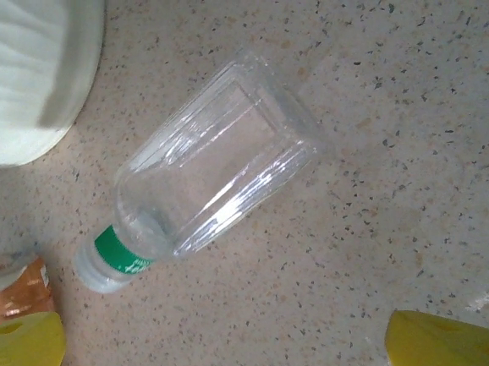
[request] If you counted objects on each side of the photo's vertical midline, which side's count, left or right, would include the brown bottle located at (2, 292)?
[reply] left
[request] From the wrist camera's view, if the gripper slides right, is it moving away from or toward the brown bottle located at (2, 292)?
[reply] away from
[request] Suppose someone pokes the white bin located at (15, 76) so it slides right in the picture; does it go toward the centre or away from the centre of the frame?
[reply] toward the centre
